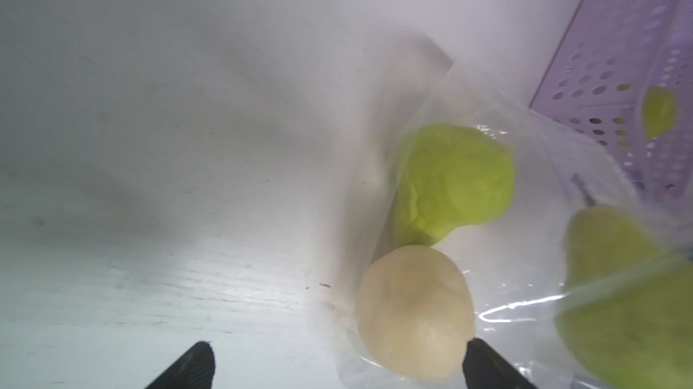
(1) Relative to my fingertips, how far to the side is the green pear at (457,177) (cm)?
Solution: 6.6 cm right
(2) How far do the arm's fingertips sit from the pale round fruit at (415,313) (cm)?
Solution: 5.9 cm
(3) Measured only along the gripper's pointing direction, how far away from the fingertips is the green pear at (457,177) (cm)?
Solution: 7.9 cm
